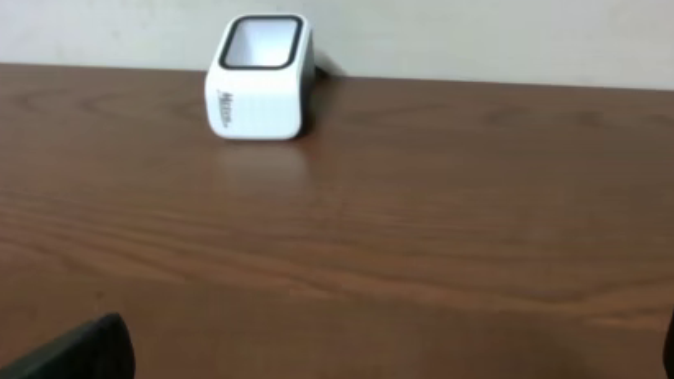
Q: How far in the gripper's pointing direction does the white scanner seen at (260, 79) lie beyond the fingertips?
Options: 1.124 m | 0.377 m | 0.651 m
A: 0.377 m
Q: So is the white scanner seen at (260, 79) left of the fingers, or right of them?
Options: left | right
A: left
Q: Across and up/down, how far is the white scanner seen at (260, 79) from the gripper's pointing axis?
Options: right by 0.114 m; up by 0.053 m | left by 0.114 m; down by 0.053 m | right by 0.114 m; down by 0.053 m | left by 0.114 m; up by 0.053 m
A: left by 0.114 m; down by 0.053 m
